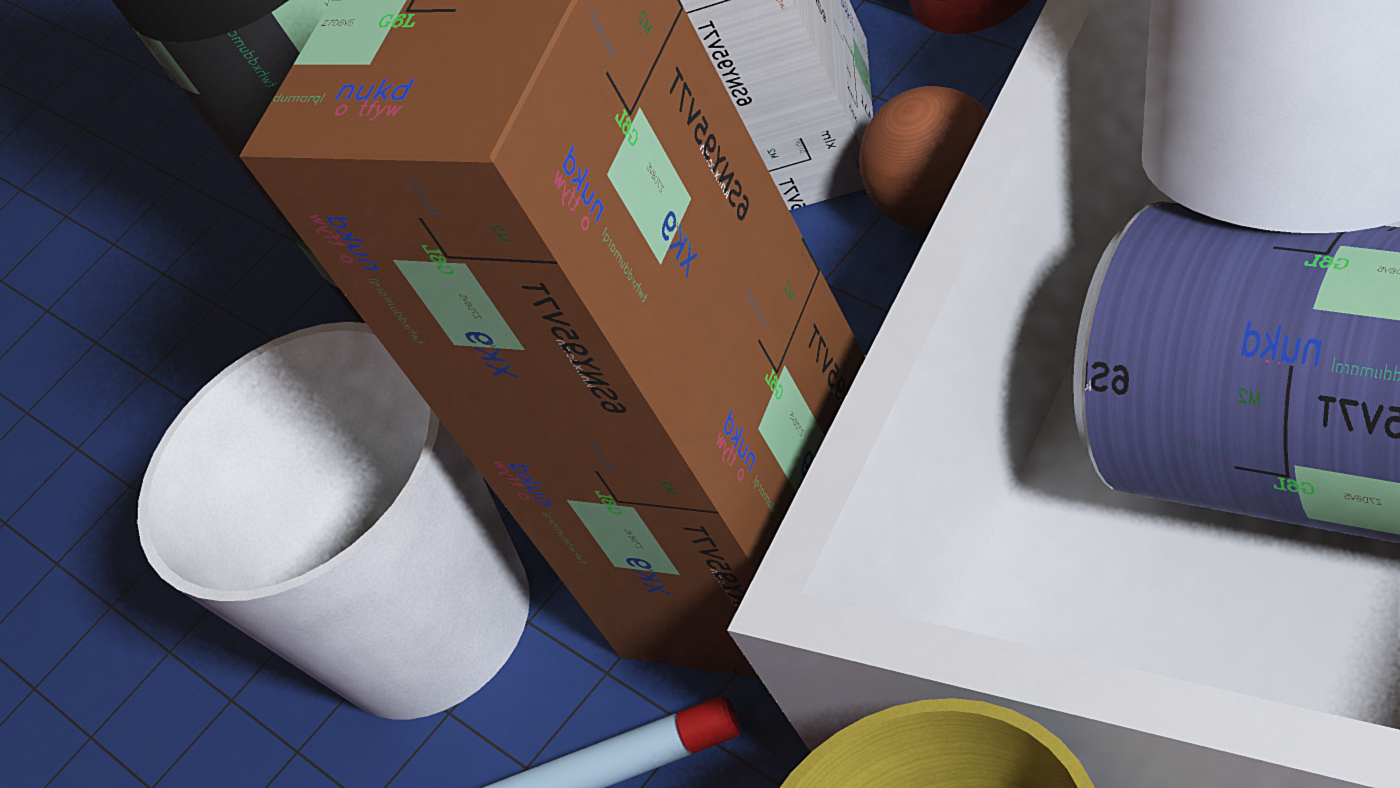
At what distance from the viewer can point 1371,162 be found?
1.747 ft

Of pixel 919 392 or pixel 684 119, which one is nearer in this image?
pixel 684 119

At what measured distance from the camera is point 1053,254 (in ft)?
2.03

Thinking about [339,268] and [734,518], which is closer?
[339,268]

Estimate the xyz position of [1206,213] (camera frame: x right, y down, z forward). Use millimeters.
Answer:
(121, -43, 551)

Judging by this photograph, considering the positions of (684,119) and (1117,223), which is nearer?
(684,119)

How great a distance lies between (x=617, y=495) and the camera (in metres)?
0.56

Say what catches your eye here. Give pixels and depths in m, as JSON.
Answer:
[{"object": "cup", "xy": [309, 495], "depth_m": 0.667}]

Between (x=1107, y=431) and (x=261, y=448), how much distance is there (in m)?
0.24

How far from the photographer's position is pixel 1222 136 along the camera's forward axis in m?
0.54

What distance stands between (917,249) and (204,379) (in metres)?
0.25

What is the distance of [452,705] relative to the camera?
2.130 ft

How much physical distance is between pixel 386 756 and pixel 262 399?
10.6cm

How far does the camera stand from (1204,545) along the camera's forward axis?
586 mm

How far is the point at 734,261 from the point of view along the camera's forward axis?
0.54 metres

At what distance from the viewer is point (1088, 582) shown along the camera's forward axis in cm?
59.2

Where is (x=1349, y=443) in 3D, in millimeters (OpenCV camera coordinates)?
(146, 11, 520)

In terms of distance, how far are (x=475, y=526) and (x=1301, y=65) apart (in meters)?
0.25
